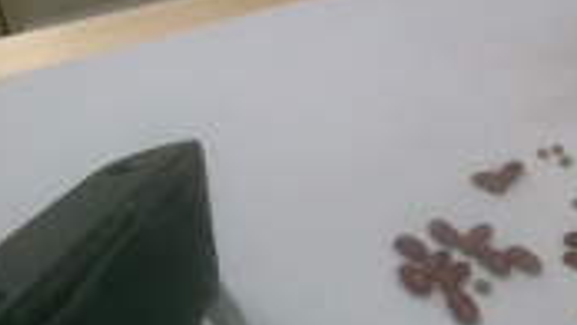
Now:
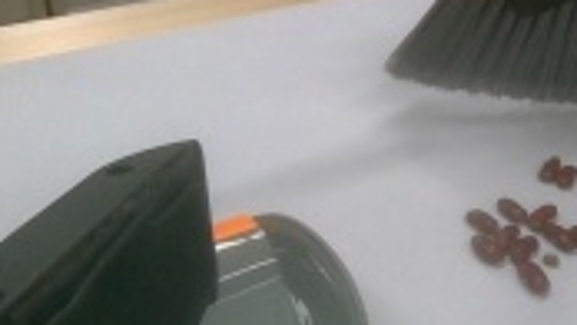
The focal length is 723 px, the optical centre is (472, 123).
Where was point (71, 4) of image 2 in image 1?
[28, 20]
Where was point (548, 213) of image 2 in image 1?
[483, 234]
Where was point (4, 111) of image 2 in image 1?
out of view
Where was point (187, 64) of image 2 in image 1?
[106, 90]
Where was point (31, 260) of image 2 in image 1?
on the gripper
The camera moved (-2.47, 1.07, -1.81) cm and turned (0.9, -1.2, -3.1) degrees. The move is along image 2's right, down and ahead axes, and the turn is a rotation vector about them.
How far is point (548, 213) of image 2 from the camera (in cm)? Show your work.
Same point in image 1: (483, 234)
Lens distortion: small
Without the rotation = (483, 234) rotated by (-0.9, 1.2, 3.1) degrees = (492, 247)
Disparity in x = 492 - 548 = -56 px
Pixels from centre = 492 - 472 = 20 px
Depth = (focal length * move right - pixels from centre * move ahead) / disparity = (723 * (-2.47) - 20 * (-1.81)) / (-56) = (-1785.81 - (-36.2)) / (-56) = -1749.61 / (-56) = 31.2 cm
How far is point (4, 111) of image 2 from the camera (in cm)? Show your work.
Same point in image 1: out of view, so can't triangulate
Depth by eye ~ 33.3 cm
